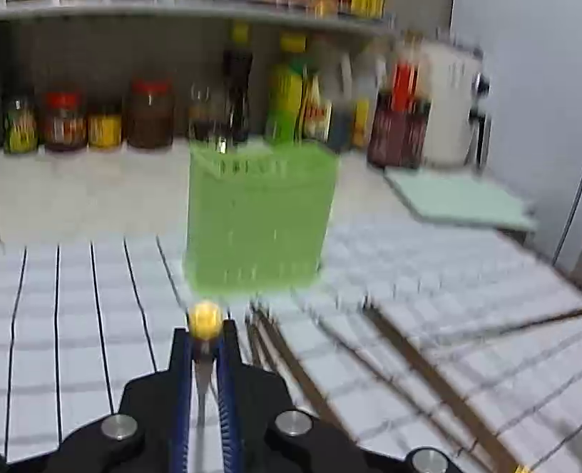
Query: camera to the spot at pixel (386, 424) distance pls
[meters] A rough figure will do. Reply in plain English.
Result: I'd estimate 0.32 meters.
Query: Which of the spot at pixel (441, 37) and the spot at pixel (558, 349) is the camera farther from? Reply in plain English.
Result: The spot at pixel (441, 37) is deeper.
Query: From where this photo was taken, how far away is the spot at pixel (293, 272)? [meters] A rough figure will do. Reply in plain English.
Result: Approximately 0.46 meters.
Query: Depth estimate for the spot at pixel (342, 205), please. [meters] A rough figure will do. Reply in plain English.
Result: 0.69 meters from the camera.
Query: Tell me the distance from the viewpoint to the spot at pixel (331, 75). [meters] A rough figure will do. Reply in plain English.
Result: Roughly 0.88 meters from the viewpoint.
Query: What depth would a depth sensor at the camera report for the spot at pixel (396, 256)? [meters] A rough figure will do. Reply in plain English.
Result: About 0.56 meters.
